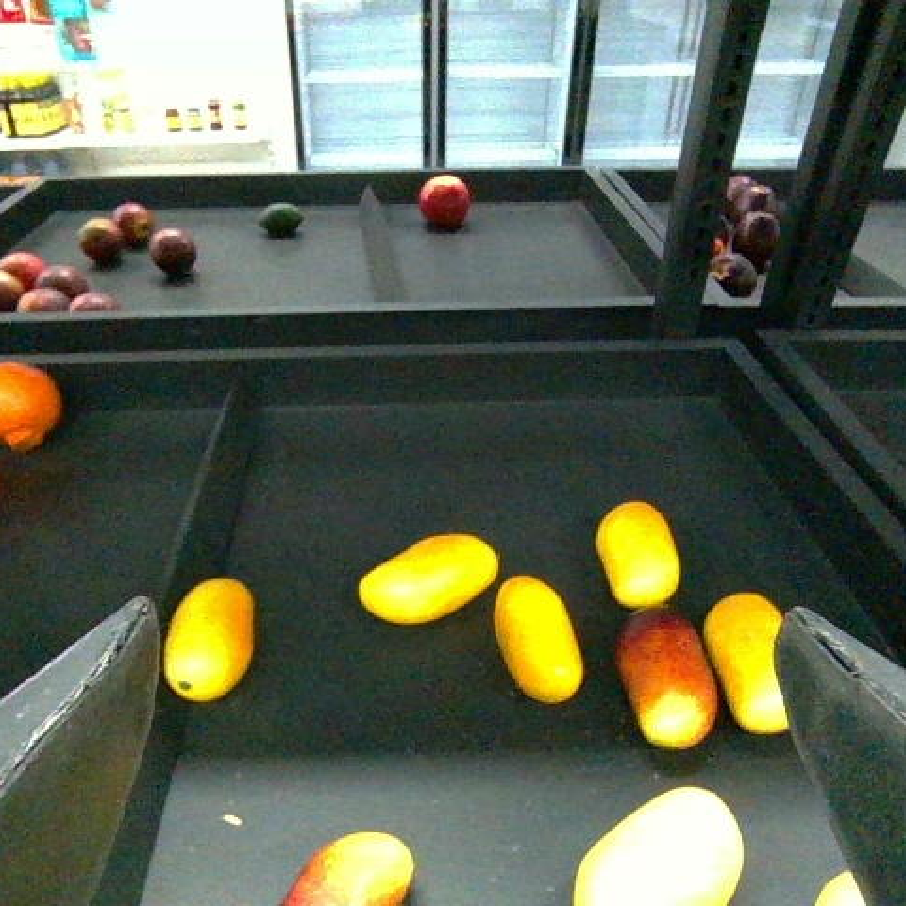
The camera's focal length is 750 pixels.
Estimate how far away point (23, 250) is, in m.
1.441
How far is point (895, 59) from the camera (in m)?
0.749
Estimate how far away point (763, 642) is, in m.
0.560
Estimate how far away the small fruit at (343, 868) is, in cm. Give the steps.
Actual span ≈ 6.6 cm
Edge pixels: (304, 868), (414, 868)
Apparent span = 414 − 304 = 110 px
Depth = focal length × actual span ÷ apparent span = 750 × 6.6 ÷ 110 = 45.0 cm
